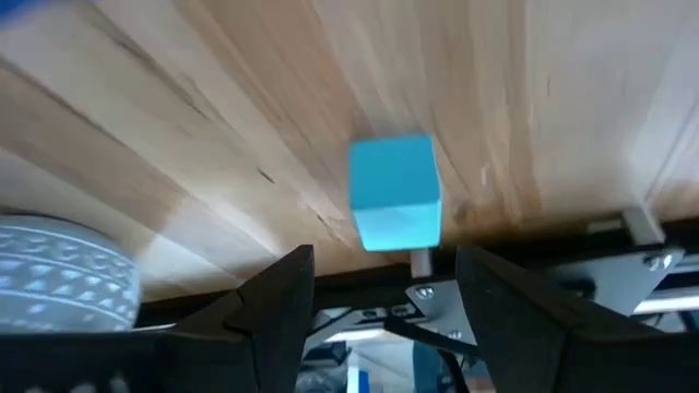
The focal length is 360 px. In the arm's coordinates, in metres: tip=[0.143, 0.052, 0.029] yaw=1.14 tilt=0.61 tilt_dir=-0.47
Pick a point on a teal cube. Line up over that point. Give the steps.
Teal cube: at (393, 193)
Where the gripper would land: (390, 225)
Gap right in the image ≈ 0.000 m
Gap up in the image ≈ 0.010 m
Image right, in the arm's axes = (cos(yaw), sin(yaw)) = (cos(1.14), sin(1.14)) = (0.418, 0.909)
Image up, in the arm's axes = (-sin(yaw), cos(yaw)) = (-0.909, 0.418)
Move = gap right * image right + gap up * image up = 0.000 * (0.418, 0.909) + 0.010 * (-0.909, 0.418) = (-0.009, 0.004) m
Target = tip + move = (0.143, 0.052) + (-0.009, 0.004) = (0.134, 0.056) m
Length of the move = sqrt((-0.009)^2 + 0.004^2) = 0.010 m
Lined up to begin with (within 0.02 m)? 0.010 < 0.02, so yes
